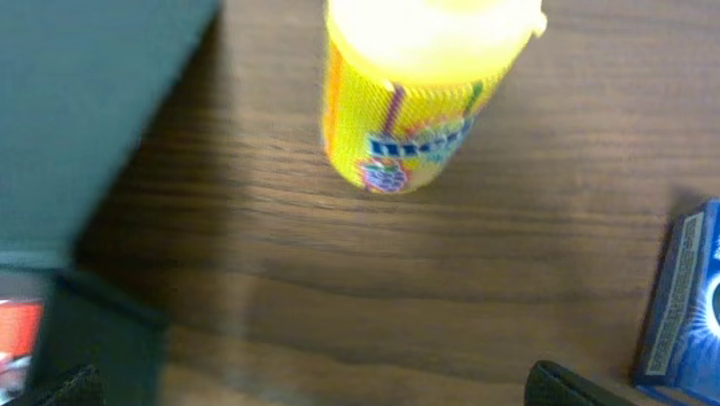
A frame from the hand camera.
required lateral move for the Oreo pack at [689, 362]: right
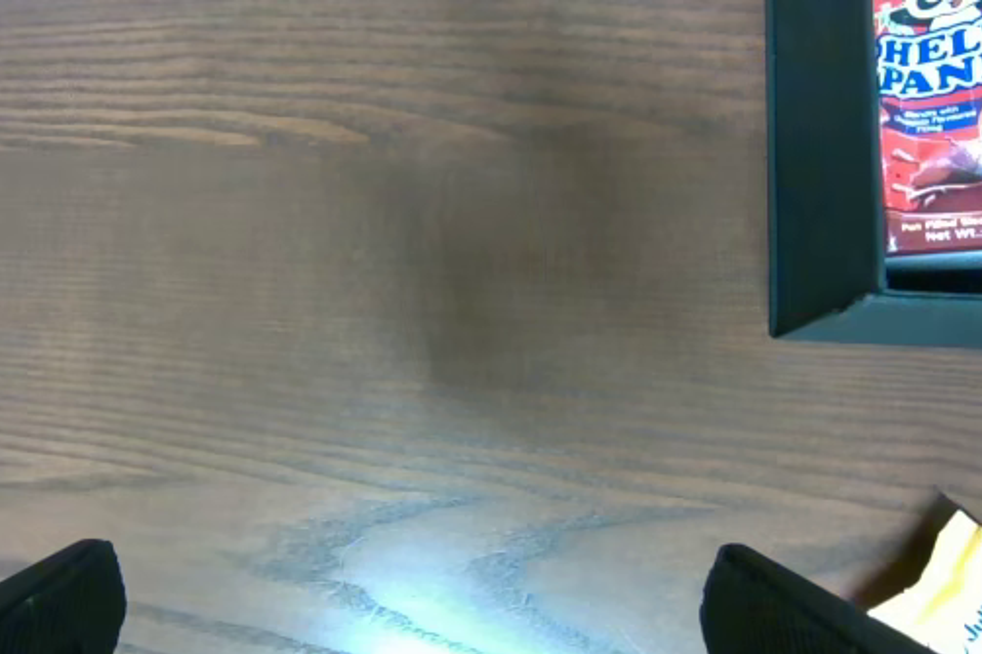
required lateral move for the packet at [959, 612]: right
